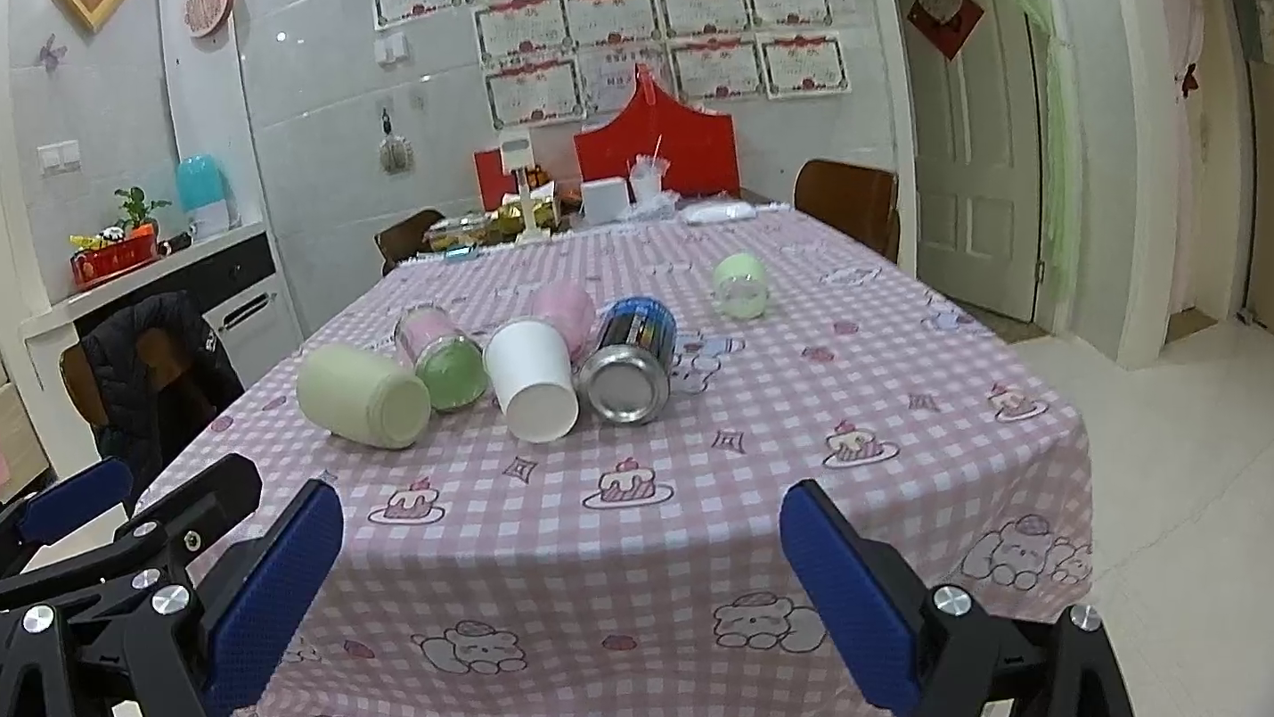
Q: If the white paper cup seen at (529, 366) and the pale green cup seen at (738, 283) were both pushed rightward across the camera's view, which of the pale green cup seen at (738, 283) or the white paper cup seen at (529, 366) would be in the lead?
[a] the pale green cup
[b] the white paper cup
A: a
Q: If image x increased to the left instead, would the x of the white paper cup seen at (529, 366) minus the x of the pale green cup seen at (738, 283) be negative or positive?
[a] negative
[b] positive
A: b
